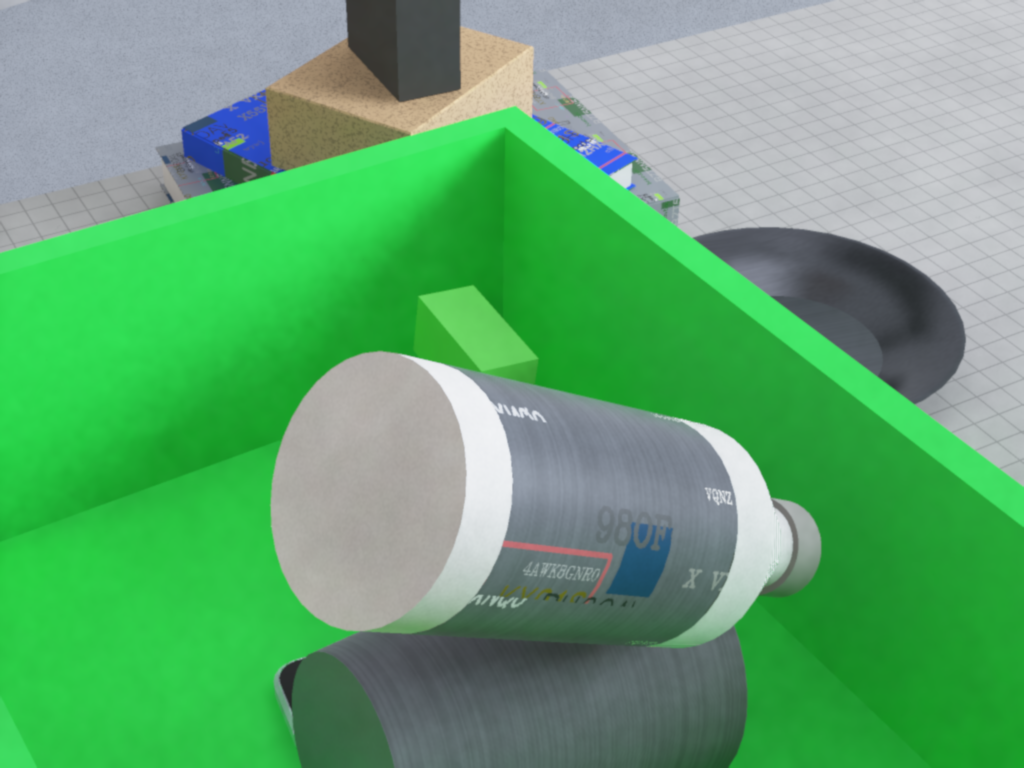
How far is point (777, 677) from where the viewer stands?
1.927 feet

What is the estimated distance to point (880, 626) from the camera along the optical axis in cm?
55.5

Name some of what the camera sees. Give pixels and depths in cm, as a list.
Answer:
- block [471, 336]: 59.5 cm

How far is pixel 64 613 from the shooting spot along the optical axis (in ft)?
1.994

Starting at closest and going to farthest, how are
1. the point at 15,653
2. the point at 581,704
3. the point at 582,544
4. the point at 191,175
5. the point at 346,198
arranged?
1. the point at 582,544
2. the point at 581,704
3. the point at 15,653
4. the point at 346,198
5. the point at 191,175

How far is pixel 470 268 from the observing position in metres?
0.698

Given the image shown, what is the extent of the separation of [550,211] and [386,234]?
6.7cm

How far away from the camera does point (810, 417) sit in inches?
21.69

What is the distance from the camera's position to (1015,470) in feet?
2.249

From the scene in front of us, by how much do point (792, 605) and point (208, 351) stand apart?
0.244m

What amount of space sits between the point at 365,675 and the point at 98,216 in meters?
0.452

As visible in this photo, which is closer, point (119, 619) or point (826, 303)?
point (119, 619)

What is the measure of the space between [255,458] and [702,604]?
295 mm

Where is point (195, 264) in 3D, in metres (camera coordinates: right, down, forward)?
(-0.119, -0.045, 0.620)

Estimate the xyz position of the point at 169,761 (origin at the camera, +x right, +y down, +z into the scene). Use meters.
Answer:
(-0.115, 0.127, 0.553)

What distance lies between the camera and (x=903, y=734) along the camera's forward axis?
1.849 feet

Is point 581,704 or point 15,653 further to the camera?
point 15,653

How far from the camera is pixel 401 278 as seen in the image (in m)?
0.680
